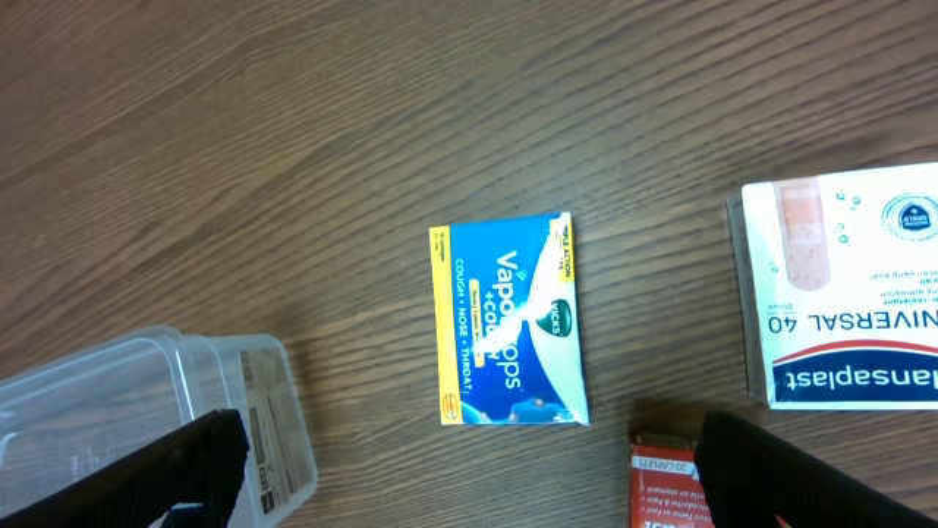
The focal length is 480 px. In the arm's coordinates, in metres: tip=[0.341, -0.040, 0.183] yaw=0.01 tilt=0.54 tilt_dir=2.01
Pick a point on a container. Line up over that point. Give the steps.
Container: at (98, 402)
Going straight down, the gripper lands at: (539, 345)
Error right in the picture ≈ -0.344 m
Error up in the picture ≈ -0.062 m
Picture right, in the arm's axes = (cos(yaw), sin(yaw)) = (cos(0.01), sin(0.01)) = (1.000, 0.010)
Picture up, in the arm's axes = (-sin(yaw), cos(yaw)) = (-0.010, 1.000)
Move = error right × picture right + error up × picture up = -0.344 × (1.000, 0.010) + (-0.062) × (-0.010, 1.000) = (-0.343, -0.065) m
Target = tip + move = (0.341, -0.040) + (-0.343, -0.065) = (-0.002, -0.105) m
Distance to move = √((-0.343)² + (-0.065)²) = 0.349 m
Lined up before moving (within 0.02 m)? 0.349 ≥ 0.02, so no
